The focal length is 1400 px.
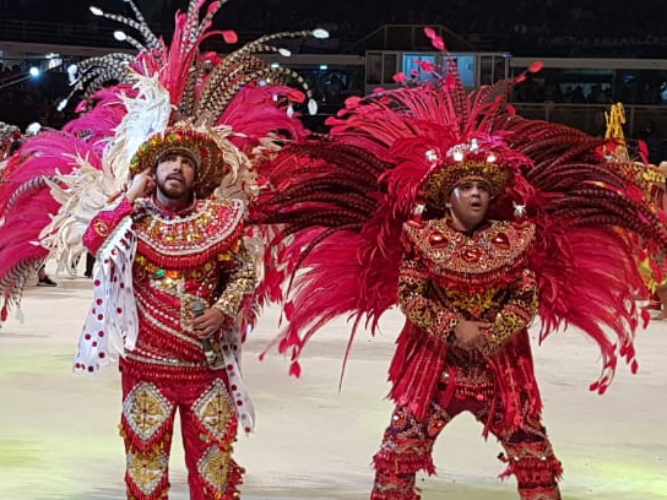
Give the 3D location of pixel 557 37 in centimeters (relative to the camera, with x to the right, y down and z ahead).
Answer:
(513, -492, 3331)

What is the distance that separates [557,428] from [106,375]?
2.95m

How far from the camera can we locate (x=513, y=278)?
191 inches

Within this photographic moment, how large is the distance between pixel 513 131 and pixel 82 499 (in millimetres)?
2294

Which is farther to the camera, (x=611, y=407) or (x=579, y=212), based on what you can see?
(x=611, y=407)

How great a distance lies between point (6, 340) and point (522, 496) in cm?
630

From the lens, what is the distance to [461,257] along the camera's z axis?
4.84m

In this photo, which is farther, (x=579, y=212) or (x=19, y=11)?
(x=19, y=11)

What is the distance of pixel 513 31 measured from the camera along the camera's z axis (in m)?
33.2

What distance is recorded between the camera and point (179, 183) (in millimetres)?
4665

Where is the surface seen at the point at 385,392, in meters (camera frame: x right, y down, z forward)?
(0.31, 0.88, 8.70)

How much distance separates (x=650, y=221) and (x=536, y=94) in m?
26.8

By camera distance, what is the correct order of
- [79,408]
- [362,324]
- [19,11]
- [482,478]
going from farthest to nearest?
[19,11], [362,324], [79,408], [482,478]

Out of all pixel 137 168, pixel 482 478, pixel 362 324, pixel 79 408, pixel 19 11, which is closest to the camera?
pixel 137 168

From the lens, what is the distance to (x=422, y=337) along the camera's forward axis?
4993 mm

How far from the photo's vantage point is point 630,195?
209 inches

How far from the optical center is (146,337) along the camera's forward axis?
4.68m

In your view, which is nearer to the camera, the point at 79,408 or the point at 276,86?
the point at 276,86

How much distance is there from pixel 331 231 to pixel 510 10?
29.5 meters

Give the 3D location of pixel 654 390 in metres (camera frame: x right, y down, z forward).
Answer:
(1.99, 0.88, 9.08)

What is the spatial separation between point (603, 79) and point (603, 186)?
2795 centimetres

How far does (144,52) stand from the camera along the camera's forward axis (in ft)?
16.6

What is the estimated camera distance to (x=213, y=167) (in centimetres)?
480
